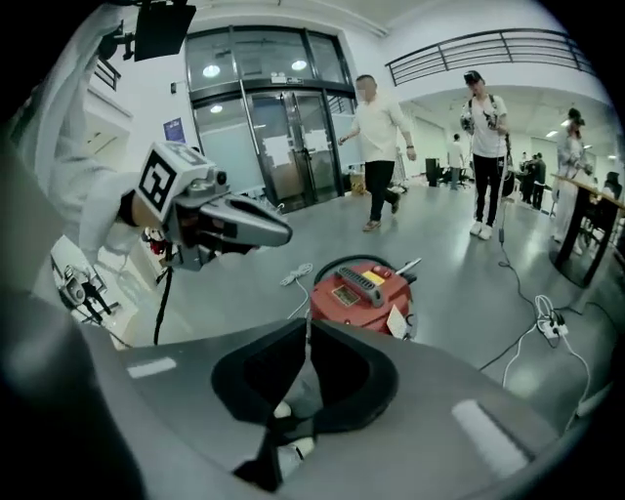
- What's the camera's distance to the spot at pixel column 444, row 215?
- 1.58 m
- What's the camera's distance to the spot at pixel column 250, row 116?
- 2.04 m
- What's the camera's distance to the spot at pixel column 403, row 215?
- 1.81 m
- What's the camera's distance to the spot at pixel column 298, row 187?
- 2.96 m
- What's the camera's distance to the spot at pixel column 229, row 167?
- 2.30 m
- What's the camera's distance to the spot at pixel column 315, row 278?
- 1.05 m
